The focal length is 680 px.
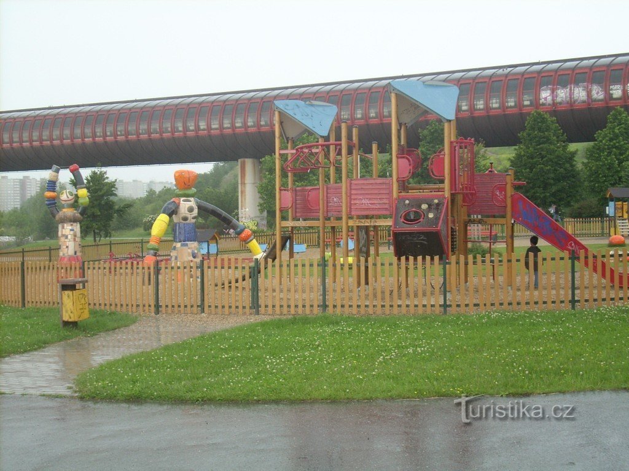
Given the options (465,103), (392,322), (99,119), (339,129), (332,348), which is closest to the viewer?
(332,348)

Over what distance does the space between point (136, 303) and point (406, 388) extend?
891cm

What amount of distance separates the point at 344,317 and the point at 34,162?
169 ft

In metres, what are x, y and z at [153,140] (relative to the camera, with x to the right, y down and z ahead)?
(-12.07, -7.18, 51.31)

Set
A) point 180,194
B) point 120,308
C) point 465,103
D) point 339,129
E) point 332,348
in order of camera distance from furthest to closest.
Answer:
point 465,103 > point 339,129 > point 180,194 > point 120,308 > point 332,348

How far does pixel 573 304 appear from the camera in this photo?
528 inches

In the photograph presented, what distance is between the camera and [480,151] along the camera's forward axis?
148 feet

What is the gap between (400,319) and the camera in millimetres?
12562

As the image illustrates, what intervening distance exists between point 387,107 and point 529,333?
1371 inches

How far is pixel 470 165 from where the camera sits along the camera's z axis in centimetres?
1758

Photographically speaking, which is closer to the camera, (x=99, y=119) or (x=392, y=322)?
(x=392, y=322)

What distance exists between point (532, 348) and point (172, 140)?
145ft

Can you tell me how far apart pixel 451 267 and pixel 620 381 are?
19.5 feet

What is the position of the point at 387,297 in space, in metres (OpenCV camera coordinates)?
(1.43, 1.22, 13.35)

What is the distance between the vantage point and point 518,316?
12.2m

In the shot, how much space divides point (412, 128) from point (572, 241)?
3014 cm

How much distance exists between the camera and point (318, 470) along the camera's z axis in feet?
18.9

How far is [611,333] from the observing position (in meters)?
10.4

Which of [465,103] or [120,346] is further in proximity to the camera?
[465,103]

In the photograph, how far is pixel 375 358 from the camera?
9523 mm

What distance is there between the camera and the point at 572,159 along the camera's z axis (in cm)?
4316

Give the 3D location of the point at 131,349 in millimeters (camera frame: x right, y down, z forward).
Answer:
(-3022, 1885, 11297)

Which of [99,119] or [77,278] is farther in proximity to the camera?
[99,119]
